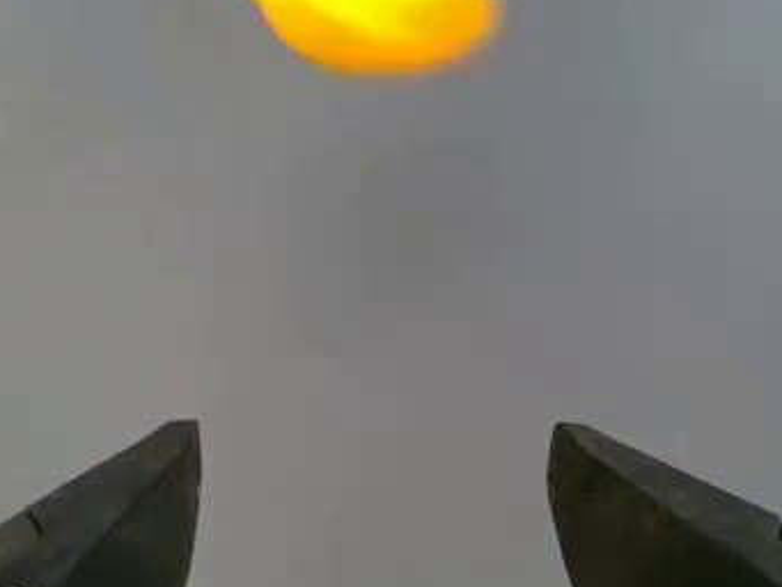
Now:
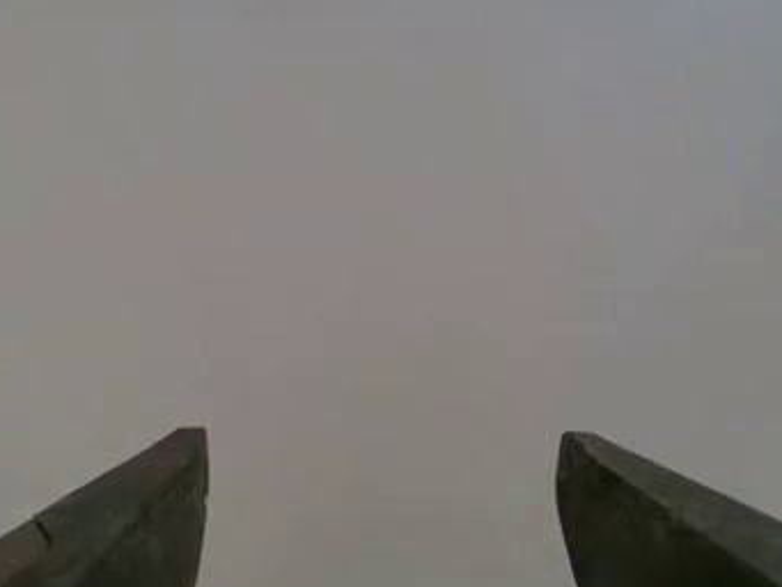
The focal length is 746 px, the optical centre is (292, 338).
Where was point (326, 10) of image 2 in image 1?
[412, 85]
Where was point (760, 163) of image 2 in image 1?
out of view
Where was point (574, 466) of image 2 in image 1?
on the gripper
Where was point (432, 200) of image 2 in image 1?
[510, 273]
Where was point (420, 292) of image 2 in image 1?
[498, 361]
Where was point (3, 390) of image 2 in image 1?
[118, 438]
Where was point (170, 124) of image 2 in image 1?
[268, 193]
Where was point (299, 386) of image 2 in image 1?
[385, 445]
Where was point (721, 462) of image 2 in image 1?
hidden
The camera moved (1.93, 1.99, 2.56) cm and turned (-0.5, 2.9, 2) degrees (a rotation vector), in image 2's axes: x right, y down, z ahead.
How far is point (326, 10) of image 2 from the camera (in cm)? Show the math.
Match in image 1: (412, 85)
Lens distortion: small
Corrected for the turn = (412, 85) rotated by (0.5, -2.9, -2) degrees = (365, 76)
Disparity in y = 76 − 10 = 66 px
Pixels from centre = 76 − 338 = -262 px
Depth = (focal length × move down − pixels from centre × move ahead) ÷ disparity = (746 × 1.99 − (-262) × 2.56) ÷ 66 = (1484.54 − (-670.72)) ÷ 66 = 2155.26 ÷ 66 = 32.7 cm
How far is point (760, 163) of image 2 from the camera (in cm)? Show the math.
Match in image 1: out of view, so can't triangulate
Depth ≈ 28.5 cm
